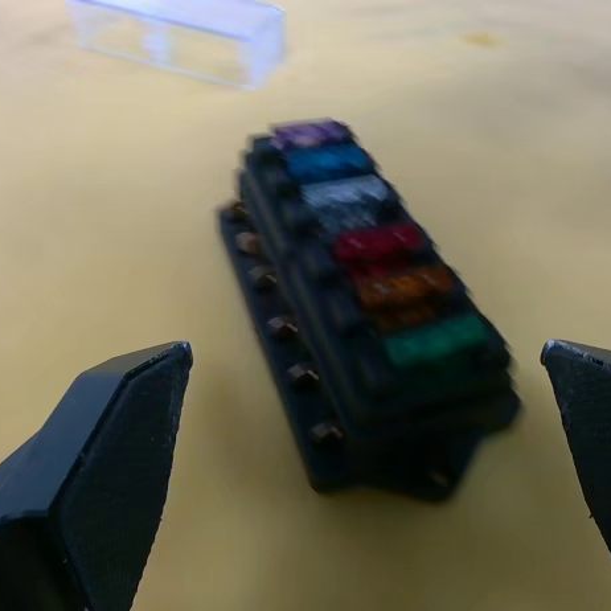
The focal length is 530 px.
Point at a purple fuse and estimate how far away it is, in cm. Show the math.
Position in the image: (308, 132)
Edges: (272, 138), (348, 130)
Size in pixels = √((348 - 272)² + (138 - 130)²) = 76 px
True size ≈ 2.4 cm
Depth = focal length × true size / size in pixels = 530 × 2.4 / 76 = 16.7 cm
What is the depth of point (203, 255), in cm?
16.4
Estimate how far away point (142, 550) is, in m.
0.08
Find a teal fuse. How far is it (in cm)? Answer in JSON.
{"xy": [431, 343], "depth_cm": 10.6}
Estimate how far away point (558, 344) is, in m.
0.10
